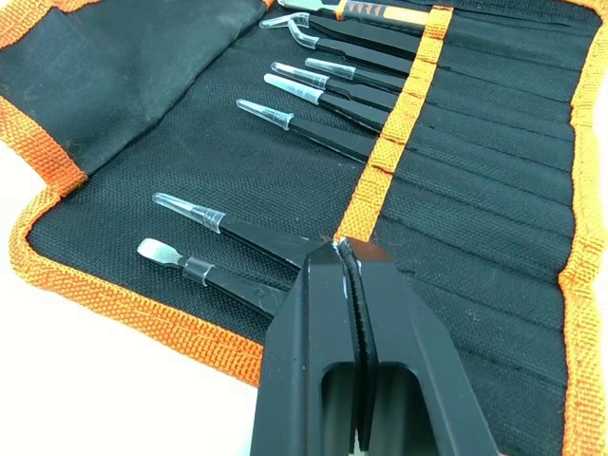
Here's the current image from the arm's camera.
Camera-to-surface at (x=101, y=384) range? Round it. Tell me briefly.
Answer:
I'd estimate 9 cm.
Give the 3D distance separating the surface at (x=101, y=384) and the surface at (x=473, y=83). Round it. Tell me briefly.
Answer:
Straight line: 15 cm.
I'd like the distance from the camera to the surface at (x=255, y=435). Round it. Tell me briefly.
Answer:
The camera is 5 cm from the surface at (x=255, y=435).
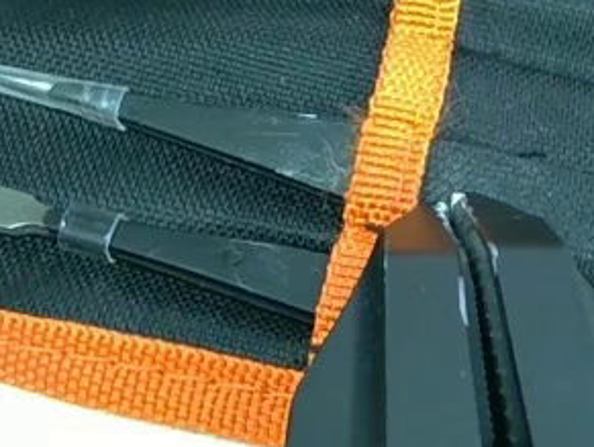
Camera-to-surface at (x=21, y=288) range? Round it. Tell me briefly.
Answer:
I'd estimate 10 cm.
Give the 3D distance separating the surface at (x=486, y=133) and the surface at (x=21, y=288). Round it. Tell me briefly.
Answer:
Straight line: 6 cm.
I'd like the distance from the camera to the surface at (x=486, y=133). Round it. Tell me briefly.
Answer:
The camera is 10 cm from the surface at (x=486, y=133).
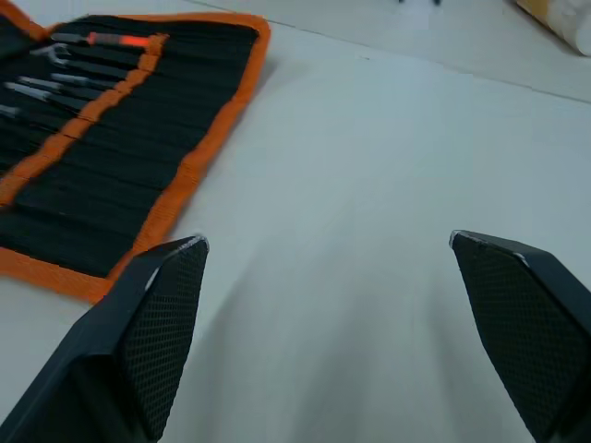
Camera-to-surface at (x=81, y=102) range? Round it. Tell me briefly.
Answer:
I'd estimate 20 cm.
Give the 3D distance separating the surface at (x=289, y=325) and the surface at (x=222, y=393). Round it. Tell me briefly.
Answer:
Straight line: 3 cm.
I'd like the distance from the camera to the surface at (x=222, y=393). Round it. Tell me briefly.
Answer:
The camera is 11 cm from the surface at (x=222, y=393).
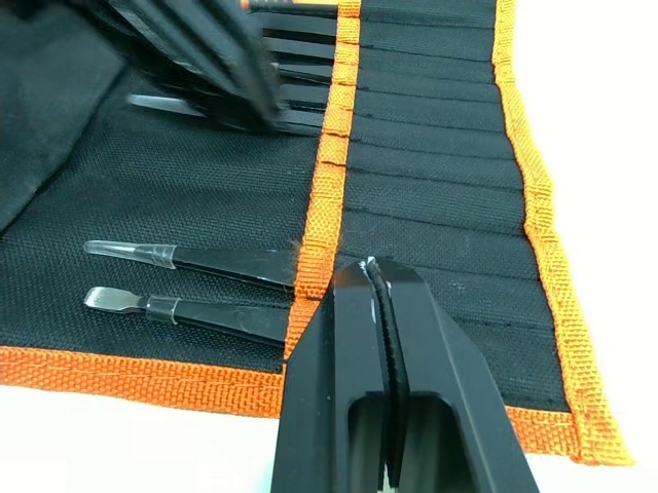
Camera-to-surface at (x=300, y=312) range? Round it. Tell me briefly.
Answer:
I'd estimate 10 cm.
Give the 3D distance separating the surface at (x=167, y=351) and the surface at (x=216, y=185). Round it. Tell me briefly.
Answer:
Straight line: 5 cm.
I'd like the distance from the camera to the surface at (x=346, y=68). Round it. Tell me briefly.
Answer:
The camera is 15 cm from the surface at (x=346, y=68).
